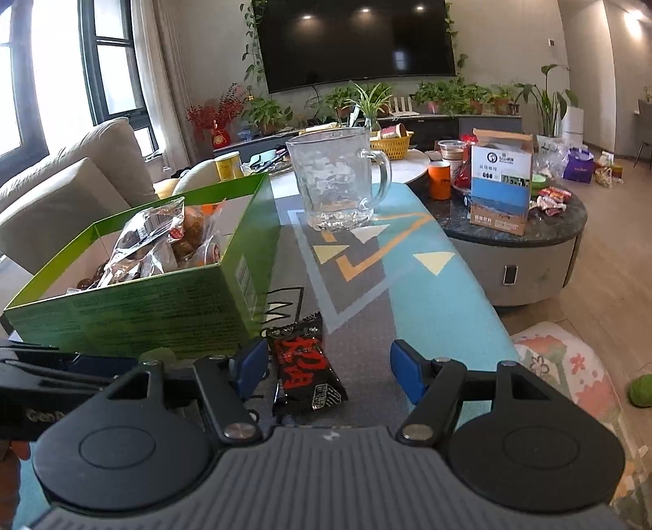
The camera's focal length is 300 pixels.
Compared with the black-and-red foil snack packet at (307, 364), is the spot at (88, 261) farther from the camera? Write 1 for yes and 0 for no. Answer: 1
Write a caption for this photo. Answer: A gripper reaches toward a small snack packet on a patterned tabletop in a bright living room.
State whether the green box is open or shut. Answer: Open
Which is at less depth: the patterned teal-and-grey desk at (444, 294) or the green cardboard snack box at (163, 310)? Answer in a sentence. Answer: Comparing how far the patterned teal-and-grey desk at (444, 294) and the green cardboard snack box at (163, 310) are from the camera, the nearer is the green cardboard snack box.
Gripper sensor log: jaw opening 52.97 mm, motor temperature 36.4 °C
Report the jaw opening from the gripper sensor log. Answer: 52.97 mm
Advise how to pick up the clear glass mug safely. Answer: Grip it gently but securely by the handle and keep it upright, since glass can slip and break.
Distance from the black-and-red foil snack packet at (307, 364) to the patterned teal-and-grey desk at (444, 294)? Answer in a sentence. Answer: The distance from the patterned teal-and-grey desk at (444, 294) to the black-and-red foil snack packet at (307, 364) is 0.112 m.
